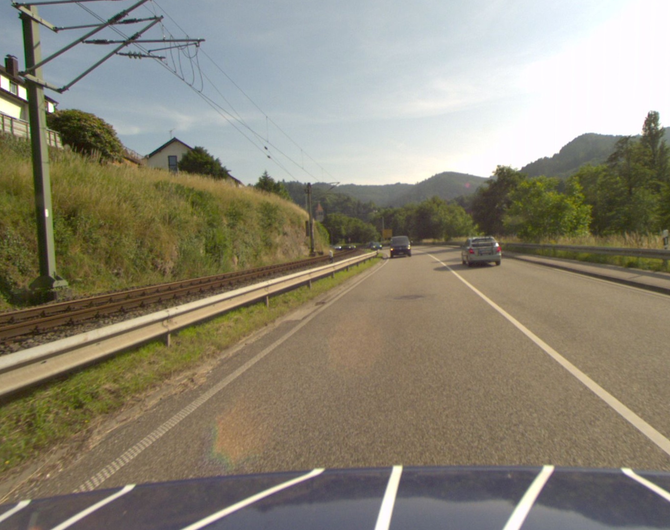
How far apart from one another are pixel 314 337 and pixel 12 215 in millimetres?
10256

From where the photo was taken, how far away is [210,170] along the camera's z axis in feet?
165

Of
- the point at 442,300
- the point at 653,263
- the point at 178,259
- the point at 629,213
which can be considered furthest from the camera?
the point at 629,213

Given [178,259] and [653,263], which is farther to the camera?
[178,259]

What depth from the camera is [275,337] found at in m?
8.46

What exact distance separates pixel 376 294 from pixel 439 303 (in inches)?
123

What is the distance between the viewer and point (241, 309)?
851 cm

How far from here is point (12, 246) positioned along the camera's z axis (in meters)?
13.2

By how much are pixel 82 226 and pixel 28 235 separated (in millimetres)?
1586

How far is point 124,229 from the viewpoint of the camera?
17082 mm

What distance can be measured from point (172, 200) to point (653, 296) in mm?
19724

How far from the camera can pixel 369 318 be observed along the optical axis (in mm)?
9806

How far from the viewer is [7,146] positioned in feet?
78.2

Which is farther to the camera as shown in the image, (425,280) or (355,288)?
(425,280)

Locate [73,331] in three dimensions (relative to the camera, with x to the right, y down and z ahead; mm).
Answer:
(-4010, 1015, 7786)

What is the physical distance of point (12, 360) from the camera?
601 centimetres

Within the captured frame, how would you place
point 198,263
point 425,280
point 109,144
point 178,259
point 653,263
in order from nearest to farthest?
1. point 653,263
2. point 425,280
3. point 178,259
4. point 198,263
5. point 109,144

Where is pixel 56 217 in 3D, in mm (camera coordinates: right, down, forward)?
(-8330, -1501, 15052)

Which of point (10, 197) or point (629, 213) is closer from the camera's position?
point (10, 197)

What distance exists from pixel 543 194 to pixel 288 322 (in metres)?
26.2

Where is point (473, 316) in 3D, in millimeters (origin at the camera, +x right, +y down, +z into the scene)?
(2877, 1054, 8837)

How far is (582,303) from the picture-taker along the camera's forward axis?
9.56 m

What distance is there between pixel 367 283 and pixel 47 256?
9.88 meters
